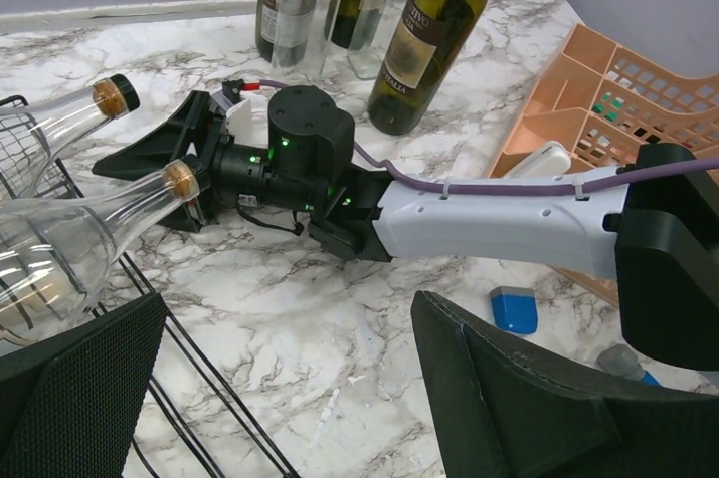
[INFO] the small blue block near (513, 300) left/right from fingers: Right by 0.234m.
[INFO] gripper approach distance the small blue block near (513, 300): 0.177m.
